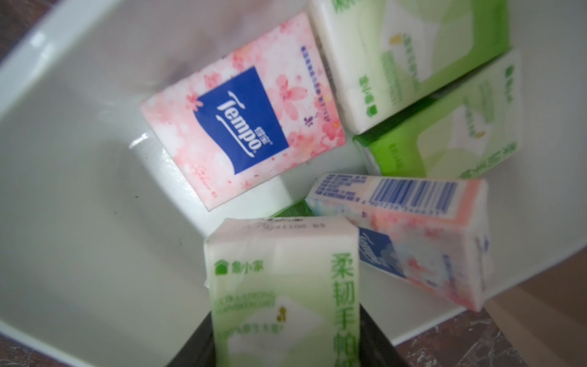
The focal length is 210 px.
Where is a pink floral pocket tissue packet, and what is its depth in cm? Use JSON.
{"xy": [243, 120], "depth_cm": 8.7}
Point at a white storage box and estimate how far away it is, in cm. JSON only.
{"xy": [107, 222], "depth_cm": 11.2}
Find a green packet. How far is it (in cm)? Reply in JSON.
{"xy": [457, 133], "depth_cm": 9.8}
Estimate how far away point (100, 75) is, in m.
0.061
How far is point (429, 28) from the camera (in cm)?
7.9
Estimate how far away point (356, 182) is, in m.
0.108
